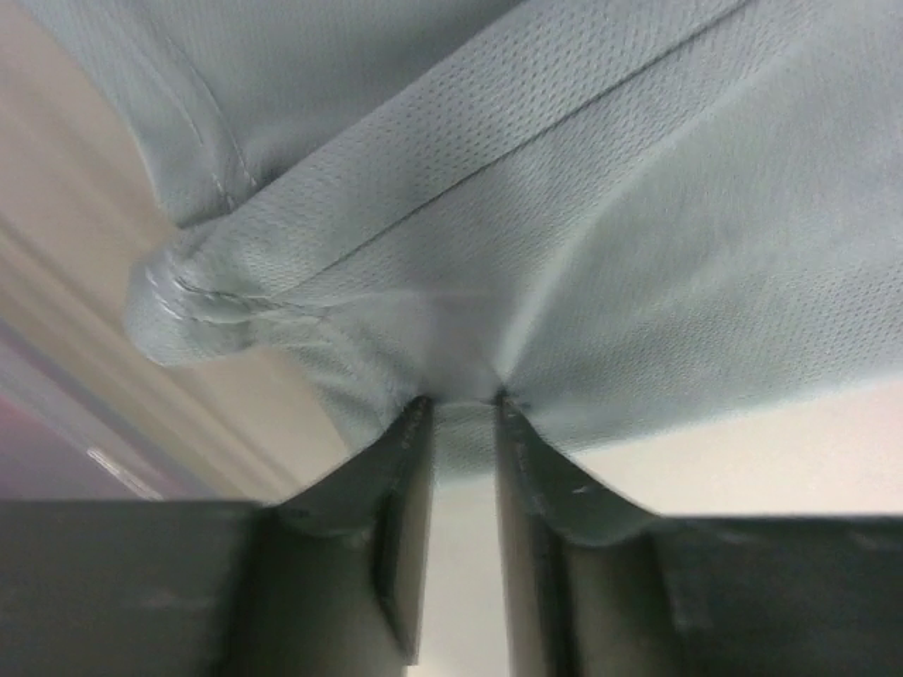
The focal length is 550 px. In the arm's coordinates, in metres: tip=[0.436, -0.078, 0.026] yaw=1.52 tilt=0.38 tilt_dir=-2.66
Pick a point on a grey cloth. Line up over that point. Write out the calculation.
Grey cloth: pixel (622, 215)
Spot straight below the gripper: (462, 410)
Gap right in the image ≈ 0.035 m
Gap up in the image ≈ 0.056 m
Image right, in the arm's axes = (cos(yaw), sin(yaw)) = (cos(1.52), sin(1.52)) = (0.051, 0.999)
Image up, in the arm's axes = (-sin(yaw), cos(yaw)) = (-0.999, 0.051)
Move = gap right × image right + gap up × image up = 0.035 × (0.051, 0.999) + 0.056 × (-0.999, 0.051) = (-0.054, 0.038) m
Goal = tip + move = (0.436, -0.078) + (-0.054, 0.038) = (0.382, -0.040) m
Distance to move = √((-0.054)² + 0.038²) = 0.066 m
Lined up before moving (within 0.02 m)? 0.066 ≥ 0.02, so no
